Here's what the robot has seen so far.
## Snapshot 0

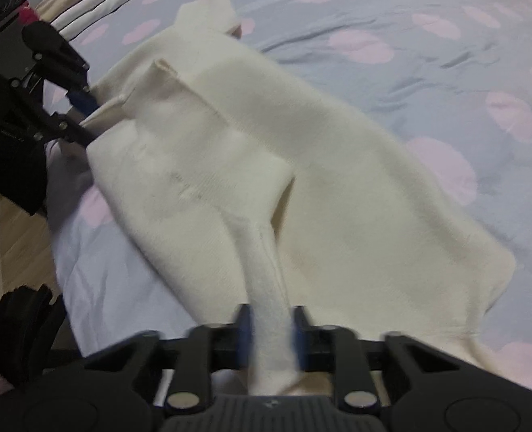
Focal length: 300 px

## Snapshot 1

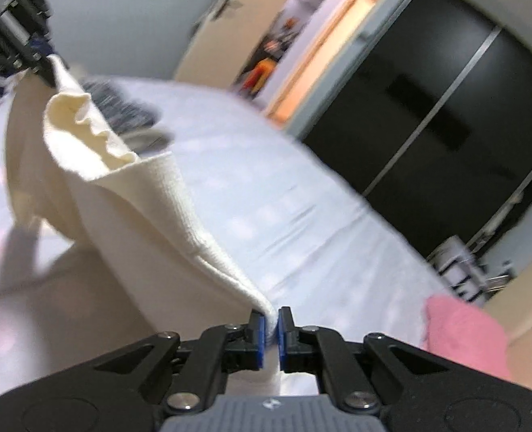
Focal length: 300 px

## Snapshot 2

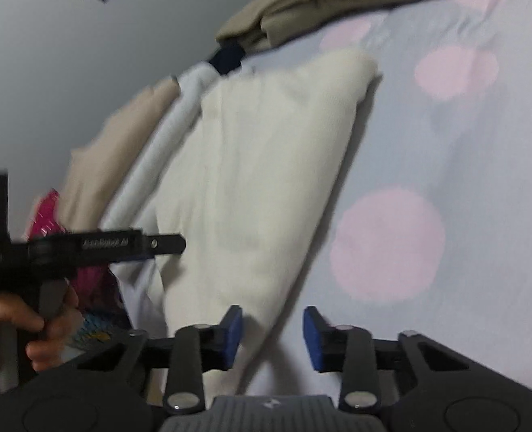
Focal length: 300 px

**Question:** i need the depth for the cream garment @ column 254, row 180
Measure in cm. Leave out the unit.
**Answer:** 20.8

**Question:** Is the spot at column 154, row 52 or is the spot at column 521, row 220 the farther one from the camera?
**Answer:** spot at column 154, row 52

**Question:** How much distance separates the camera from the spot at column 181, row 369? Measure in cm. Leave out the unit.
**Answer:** 6.8

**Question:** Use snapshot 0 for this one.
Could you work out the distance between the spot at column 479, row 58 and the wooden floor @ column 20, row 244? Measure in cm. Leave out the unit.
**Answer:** 161.5

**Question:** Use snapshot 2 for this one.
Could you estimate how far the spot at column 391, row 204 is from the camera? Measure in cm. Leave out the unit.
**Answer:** 16.6

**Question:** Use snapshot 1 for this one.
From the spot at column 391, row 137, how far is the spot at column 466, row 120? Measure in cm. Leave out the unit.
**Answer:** 58.0

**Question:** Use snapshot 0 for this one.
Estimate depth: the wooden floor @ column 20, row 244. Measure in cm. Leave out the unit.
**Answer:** 104.8

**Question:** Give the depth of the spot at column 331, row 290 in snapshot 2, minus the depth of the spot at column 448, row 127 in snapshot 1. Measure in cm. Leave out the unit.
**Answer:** -163.2

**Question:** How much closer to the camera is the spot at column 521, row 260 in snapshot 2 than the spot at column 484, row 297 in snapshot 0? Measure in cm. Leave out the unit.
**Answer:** 5.8

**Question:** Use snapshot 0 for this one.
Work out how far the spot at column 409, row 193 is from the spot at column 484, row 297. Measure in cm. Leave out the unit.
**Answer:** 8.7

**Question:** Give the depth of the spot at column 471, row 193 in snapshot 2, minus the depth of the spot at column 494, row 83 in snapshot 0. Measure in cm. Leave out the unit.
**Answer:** -12.3

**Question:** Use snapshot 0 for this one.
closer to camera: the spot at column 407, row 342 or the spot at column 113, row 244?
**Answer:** spot at column 407, row 342

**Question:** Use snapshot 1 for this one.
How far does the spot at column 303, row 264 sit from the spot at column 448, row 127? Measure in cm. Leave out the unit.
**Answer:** 171.4

